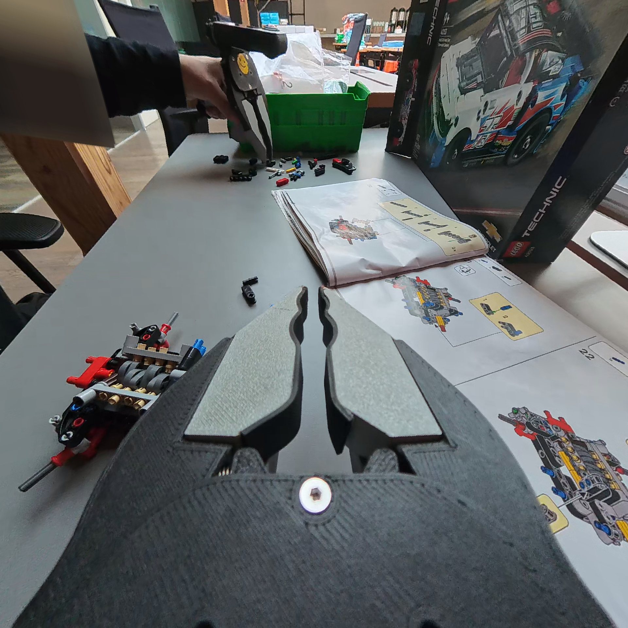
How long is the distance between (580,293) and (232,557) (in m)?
0.359

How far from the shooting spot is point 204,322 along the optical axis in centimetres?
23.9

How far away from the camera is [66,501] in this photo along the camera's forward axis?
0.146 meters

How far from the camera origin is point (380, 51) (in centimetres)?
389.1

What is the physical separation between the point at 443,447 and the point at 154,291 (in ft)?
0.947

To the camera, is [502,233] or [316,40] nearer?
[502,233]

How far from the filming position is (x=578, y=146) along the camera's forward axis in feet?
0.708

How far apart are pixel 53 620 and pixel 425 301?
0.262 m

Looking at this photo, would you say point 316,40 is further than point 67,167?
No

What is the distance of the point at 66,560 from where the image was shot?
0.045m

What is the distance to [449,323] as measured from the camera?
231 millimetres

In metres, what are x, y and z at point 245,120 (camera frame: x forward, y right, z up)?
(0.451, -0.117, 0.331)

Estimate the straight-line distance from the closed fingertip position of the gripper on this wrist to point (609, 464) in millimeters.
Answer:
201

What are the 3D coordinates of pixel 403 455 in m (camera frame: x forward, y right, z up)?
(0.060, 0.021, -0.032)

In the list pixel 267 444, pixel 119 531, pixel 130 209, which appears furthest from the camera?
pixel 130 209

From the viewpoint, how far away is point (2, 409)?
0.183 meters

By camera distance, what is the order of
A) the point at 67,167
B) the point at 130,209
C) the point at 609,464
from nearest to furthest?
the point at 609,464 < the point at 130,209 < the point at 67,167

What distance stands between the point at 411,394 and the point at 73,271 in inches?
14.69

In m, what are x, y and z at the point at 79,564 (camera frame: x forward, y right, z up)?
(0.044, -0.039, -0.042)

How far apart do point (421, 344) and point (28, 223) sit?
22.68 inches

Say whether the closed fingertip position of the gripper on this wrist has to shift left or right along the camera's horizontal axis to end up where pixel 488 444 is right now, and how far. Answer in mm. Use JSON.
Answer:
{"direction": "right", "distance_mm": 42}

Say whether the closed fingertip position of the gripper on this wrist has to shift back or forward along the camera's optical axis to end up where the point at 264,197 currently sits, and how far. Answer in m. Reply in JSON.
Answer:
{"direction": "forward", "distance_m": 0.272}

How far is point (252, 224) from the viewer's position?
1.202 ft

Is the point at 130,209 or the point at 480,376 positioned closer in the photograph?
the point at 480,376

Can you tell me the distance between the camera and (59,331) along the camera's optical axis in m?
0.233

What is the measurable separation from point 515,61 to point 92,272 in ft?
1.653

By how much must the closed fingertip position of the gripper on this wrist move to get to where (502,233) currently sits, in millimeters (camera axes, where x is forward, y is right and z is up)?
(136, 206, 75)
